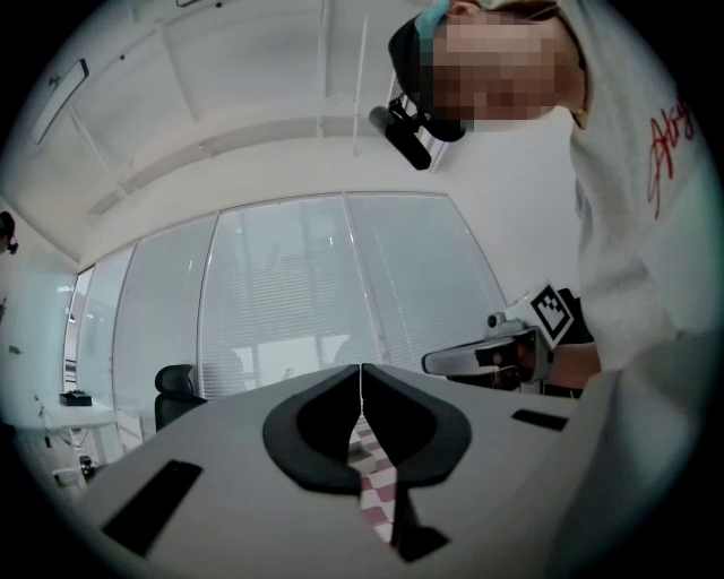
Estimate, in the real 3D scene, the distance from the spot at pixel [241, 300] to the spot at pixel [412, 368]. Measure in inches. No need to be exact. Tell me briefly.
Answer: ~44 inches
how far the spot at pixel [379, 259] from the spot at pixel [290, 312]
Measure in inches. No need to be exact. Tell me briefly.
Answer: Close to 26 inches.
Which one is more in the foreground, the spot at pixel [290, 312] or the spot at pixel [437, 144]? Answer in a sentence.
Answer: That would be the spot at pixel [290, 312].
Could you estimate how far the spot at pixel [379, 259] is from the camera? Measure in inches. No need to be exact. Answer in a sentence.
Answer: That's 46 inches.
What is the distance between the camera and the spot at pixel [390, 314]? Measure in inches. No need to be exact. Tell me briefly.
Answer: Looks like 40 inches.
